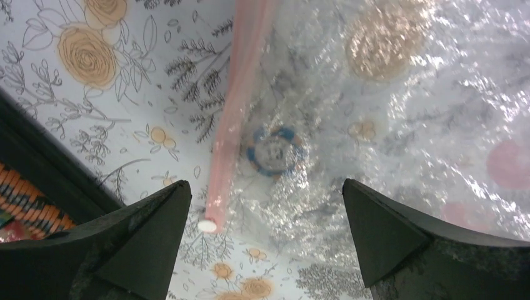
Are my fingertips within 50 millimetres of the bag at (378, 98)?
[a] Yes
[b] No
Answer:
b
